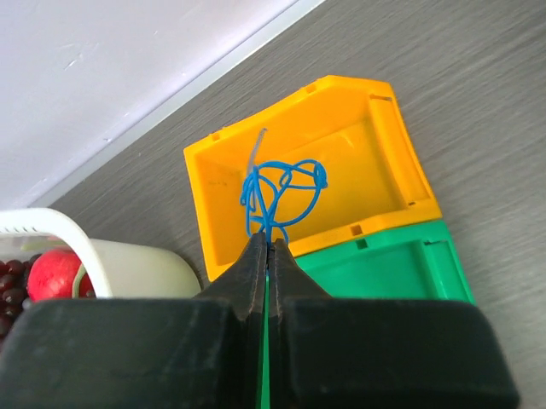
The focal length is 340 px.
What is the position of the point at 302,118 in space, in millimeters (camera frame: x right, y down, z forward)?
(24, -72, 279)

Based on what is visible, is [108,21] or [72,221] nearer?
[72,221]

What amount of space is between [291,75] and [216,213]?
17.0cm

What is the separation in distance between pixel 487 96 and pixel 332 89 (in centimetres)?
13.5

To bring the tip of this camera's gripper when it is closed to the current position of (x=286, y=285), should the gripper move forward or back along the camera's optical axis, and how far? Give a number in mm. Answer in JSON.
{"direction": "back", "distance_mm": 59}

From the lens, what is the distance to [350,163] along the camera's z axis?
12.22 inches

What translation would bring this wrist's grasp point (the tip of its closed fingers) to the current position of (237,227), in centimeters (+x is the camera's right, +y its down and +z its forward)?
(-3.1, 0.4, 16.2)

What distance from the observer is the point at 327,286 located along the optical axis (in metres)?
0.303

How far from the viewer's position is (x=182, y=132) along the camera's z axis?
398mm

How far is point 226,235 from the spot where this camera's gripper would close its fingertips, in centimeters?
14.5

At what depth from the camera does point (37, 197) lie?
19.79 inches

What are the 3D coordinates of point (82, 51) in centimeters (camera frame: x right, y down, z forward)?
(-19.2, -15.3, 33.1)

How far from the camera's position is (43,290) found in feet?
1.148

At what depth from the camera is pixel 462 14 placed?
29.1cm

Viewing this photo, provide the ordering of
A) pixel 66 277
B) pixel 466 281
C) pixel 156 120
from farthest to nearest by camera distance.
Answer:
pixel 156 120, pixel 66 277, pixel 466 281

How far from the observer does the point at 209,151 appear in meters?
0.289

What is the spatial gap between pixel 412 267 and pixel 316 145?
0.141 meters

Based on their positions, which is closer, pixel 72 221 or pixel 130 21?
pixel 72 221

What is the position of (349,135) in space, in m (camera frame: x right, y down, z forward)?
(0.071, -0.065, 0.314)

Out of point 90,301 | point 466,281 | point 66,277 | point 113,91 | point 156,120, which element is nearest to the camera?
point 90,301

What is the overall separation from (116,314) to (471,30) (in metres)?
0.353

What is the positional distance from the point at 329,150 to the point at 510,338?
0.209 m

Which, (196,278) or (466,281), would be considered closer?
(466,281)

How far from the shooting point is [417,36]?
303mm

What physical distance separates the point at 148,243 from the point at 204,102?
0.179 m

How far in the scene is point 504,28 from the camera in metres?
0.276

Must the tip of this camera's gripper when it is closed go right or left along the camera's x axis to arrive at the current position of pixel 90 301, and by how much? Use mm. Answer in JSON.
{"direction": "left", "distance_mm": 17}
